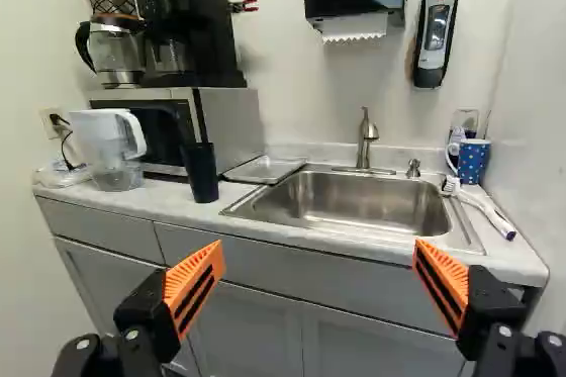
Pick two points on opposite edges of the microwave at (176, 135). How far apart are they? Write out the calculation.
Actual span ≈ 30.5 cm
Endpoints: (175, 87), (177, 177)
Apparent span = √((177 − 175)² + (177 − 87)²) = 90 px
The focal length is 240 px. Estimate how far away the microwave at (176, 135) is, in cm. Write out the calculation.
Distance = focal length × actual span / apparent span = 240 × 30.5 / 90 = 81.3 cm
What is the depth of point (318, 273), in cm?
57.1
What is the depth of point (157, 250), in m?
0.74
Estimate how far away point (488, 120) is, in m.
0.84
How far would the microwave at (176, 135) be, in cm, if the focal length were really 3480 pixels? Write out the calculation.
Distance = focal length × actual span / apparent span = 3480 × 30.5 / 90 = 1179.3 cm
